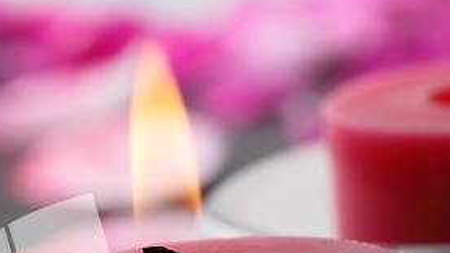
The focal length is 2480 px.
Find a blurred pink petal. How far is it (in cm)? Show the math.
Position in the image: (106, 164)
Opposite edges: (12, 174), (227, 151)
Size in pixels = √((227 - 12)² + (174 - 151)²) = 216 px
Real size ≈ 3.9 cm
Distance = focal length · real size / size in pixels = 2480 · 3.9 / 216 = 44.8 cm
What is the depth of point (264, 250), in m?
0.225
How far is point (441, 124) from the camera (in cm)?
27.8
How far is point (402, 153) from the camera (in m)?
0.278
